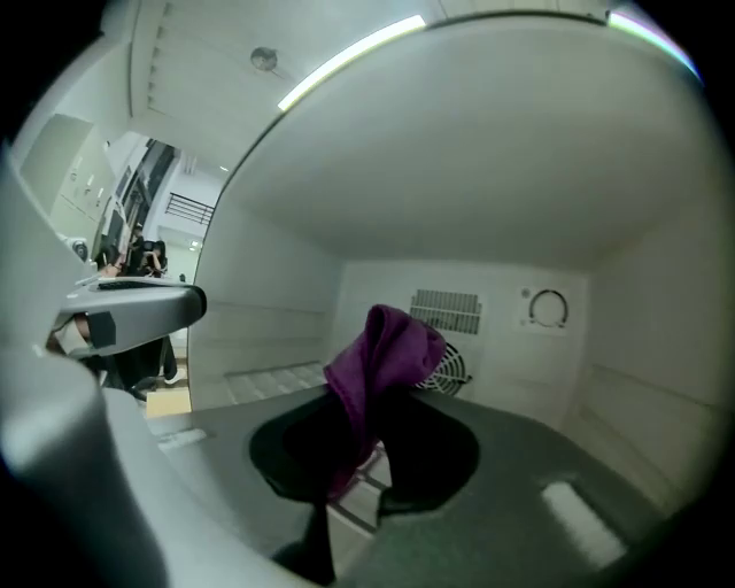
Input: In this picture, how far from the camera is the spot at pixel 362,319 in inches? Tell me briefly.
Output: It's roughly 9.9 inches from the lens.
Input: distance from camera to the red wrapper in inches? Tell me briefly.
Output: I don't see a red wrapper.
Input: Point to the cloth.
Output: 385,356
